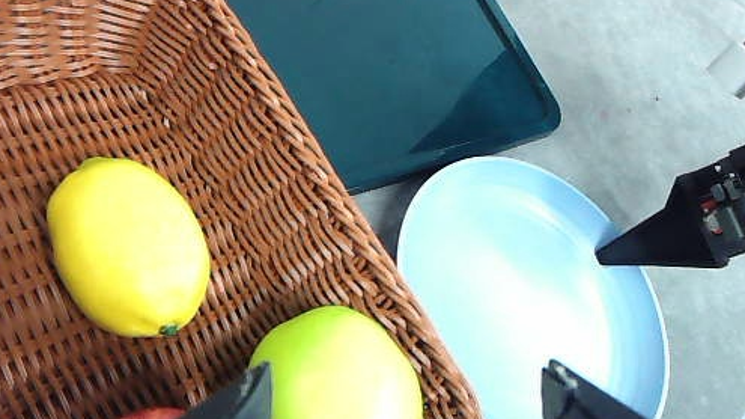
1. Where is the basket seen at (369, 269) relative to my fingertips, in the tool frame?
left 2 cm; down 5 cm; forward 17 cm
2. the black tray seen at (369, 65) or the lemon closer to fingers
the lemon
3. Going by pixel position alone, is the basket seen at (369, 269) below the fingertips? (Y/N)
N
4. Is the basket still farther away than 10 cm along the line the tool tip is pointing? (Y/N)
Y
